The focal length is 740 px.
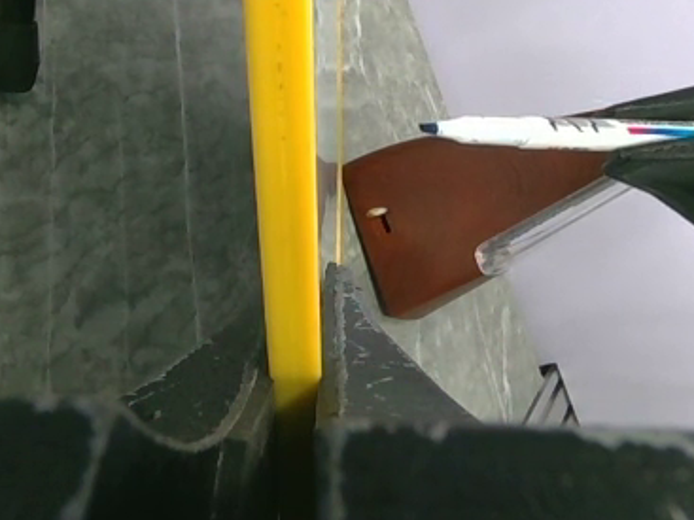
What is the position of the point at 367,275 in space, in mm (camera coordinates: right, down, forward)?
(13, 9, 474)

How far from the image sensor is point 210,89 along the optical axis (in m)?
0.376

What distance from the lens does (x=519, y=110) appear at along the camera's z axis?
0.739 meters

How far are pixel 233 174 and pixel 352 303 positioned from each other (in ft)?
0.867

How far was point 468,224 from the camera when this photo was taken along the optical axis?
1.458 feet

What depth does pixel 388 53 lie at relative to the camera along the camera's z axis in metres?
0.627

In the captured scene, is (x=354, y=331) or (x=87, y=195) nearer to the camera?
(x=354, y=331)

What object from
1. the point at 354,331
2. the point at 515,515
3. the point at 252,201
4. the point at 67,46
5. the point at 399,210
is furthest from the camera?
the point at 399,210

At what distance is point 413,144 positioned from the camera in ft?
1.524

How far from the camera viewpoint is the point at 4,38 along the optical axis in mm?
245

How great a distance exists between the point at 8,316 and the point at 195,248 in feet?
0.337

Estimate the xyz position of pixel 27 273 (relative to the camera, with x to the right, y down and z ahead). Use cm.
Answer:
(-10.9, 0.4, 25.2)

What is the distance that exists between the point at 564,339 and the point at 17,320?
62.4 centimetres

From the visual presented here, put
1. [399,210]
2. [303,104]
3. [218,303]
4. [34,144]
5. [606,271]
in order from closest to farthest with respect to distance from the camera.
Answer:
1. [303,104]
2. [34,144]
3. [218,303]
4. [399,210]
5. [606,271]

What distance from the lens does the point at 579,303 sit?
2.482ft

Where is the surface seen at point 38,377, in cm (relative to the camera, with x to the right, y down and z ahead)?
(-10.1, 3.8, 24.6)

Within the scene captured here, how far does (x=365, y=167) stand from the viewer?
0.474 m

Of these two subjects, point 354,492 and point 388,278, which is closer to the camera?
point 354,492

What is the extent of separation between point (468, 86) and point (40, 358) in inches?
23.43

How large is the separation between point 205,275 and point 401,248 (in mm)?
162

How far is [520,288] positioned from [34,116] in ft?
1.947

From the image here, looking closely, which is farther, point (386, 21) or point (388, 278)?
point (386, 21)

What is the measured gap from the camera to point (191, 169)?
346mm
